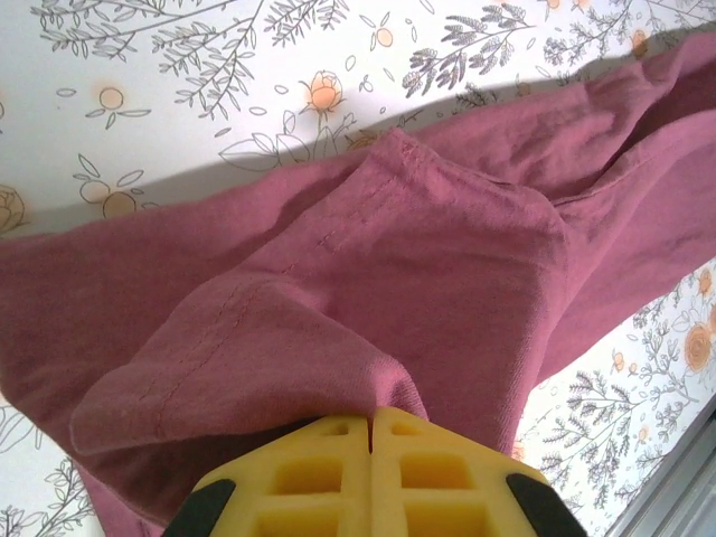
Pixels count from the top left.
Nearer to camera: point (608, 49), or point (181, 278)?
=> point (181, 278)
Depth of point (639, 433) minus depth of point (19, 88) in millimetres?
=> 174
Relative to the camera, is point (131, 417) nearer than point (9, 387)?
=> Yes.
